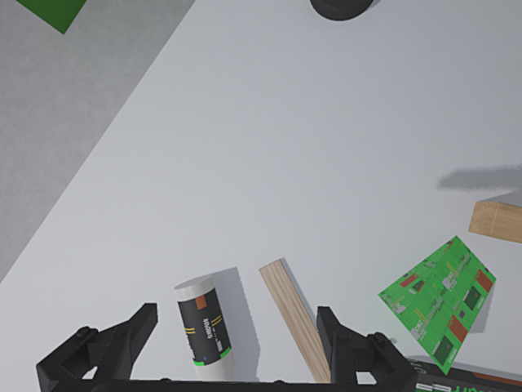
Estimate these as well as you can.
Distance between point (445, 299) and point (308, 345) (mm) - 169 mm
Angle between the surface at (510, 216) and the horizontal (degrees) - 0°
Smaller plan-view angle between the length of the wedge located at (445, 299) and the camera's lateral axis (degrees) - 40°
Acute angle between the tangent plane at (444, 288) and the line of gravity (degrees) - 60°
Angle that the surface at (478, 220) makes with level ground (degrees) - 90°
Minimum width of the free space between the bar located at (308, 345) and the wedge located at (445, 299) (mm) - 91 mm
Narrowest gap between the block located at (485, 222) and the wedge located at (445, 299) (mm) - 12 mm
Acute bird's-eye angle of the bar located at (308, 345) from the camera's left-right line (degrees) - 62°
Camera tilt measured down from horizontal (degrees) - 82°
